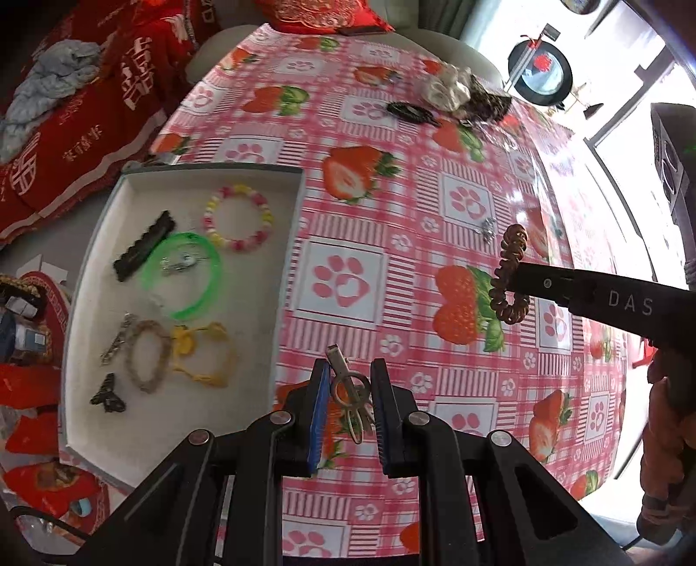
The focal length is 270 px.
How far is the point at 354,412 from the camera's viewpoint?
5.10 inches

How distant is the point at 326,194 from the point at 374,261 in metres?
0.083

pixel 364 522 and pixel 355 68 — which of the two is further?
pixel 355 68

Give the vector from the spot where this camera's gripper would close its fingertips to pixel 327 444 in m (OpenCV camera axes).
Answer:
(-0.018, 0.082, 0.060)

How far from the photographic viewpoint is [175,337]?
18.5cm

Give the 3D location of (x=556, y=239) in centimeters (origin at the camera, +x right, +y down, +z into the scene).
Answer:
(28.7, -8.1, 28.9)

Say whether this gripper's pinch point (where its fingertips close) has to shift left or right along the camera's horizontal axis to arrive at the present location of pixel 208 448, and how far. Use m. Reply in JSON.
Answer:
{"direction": "left", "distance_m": 0.039}

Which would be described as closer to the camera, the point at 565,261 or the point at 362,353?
the point at 362,353

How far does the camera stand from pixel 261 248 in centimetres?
21.8

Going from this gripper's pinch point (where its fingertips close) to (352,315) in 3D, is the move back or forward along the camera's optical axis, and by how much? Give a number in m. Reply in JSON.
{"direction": "forward", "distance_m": 0.090}

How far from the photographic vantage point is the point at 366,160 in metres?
0.268

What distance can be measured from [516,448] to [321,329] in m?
0.174

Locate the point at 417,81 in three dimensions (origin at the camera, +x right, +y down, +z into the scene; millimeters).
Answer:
(117, -377, 345)

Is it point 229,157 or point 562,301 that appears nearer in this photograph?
point 562,301

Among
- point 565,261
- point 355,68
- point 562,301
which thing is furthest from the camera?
point 355,68

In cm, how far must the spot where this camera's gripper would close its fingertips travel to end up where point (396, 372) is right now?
9.4

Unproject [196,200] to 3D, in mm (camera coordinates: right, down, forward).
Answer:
(-152, -95, 220)

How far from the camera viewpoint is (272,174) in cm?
21.6

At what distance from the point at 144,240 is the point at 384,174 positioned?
10.11 inches

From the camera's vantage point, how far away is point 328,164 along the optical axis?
0.851 ft

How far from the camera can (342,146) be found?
269mm

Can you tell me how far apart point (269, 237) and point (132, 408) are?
20.1cm

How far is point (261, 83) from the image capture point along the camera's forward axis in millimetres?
292

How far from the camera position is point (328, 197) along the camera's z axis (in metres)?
0.248

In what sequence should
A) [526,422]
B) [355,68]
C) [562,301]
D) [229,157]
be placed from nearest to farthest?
1. [562,301]
2. [526,422]
3. [229,157]
4. [355,68]

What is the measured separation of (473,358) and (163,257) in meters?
0.300

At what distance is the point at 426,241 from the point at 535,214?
0.195 m
